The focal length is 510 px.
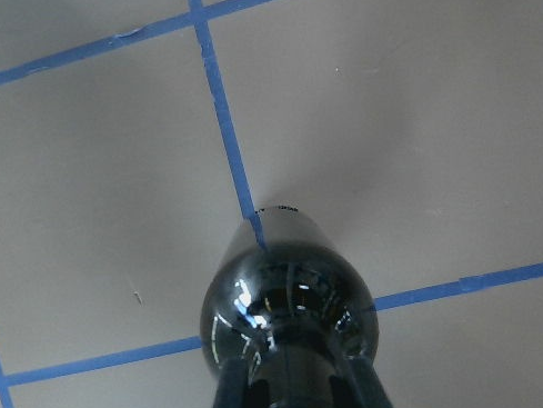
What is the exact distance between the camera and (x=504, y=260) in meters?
0.37

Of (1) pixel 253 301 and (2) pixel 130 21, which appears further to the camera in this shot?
(2) pixel 130 21

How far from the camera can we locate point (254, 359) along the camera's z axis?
0.556 ft

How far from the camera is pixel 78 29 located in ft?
1.26

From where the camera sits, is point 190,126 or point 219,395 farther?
point 190,126

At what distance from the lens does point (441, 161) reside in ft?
1.20

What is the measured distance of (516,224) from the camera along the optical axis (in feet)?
1.20

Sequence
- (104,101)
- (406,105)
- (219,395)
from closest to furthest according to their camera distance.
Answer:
(219,395)
(406,105)
(104,101)

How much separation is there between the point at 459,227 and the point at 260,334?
23.1 cm

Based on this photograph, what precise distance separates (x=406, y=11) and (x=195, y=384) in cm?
32.0

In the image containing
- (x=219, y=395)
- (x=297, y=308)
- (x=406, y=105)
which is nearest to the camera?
(x=219, y=395)

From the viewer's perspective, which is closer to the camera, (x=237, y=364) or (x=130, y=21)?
(x=237, y=364)

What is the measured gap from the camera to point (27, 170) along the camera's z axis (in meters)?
0.40

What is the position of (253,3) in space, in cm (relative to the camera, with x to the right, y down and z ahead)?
(-1.3, -14.4, 36.8)

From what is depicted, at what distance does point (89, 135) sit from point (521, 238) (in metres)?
0.33

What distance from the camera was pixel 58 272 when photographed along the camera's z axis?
0.41m

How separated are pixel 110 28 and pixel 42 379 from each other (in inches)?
11.36

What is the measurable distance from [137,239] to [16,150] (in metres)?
0.12

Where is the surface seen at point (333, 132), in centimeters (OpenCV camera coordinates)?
(4.5, -5.2, 37.2)

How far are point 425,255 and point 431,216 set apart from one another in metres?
0.03

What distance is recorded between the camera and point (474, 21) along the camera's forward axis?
1.157 feet

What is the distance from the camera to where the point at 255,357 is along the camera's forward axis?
171 millimetres

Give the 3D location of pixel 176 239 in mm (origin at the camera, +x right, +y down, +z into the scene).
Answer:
(-74, 27, 395)
